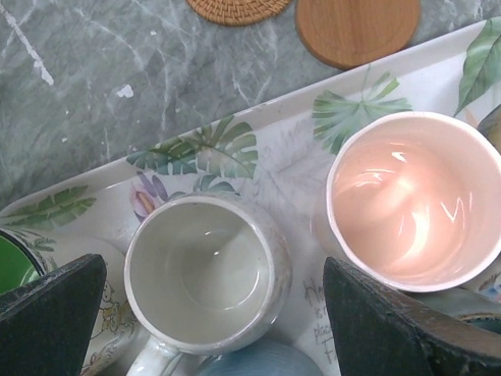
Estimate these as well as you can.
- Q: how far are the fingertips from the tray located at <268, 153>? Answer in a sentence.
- The tray located at <268, 153> sits 16.2 cm from the gripper's fingertips.
